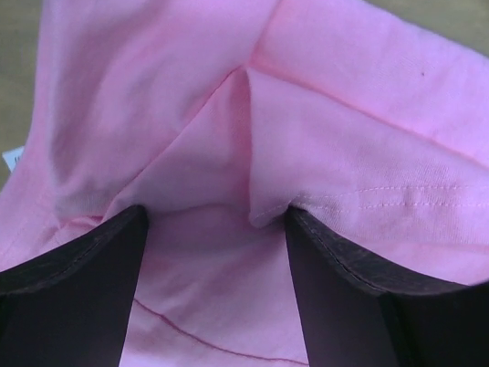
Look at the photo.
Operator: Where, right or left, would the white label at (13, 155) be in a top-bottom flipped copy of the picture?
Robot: left
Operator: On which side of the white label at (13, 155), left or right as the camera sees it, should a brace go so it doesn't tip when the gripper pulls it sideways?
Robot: right
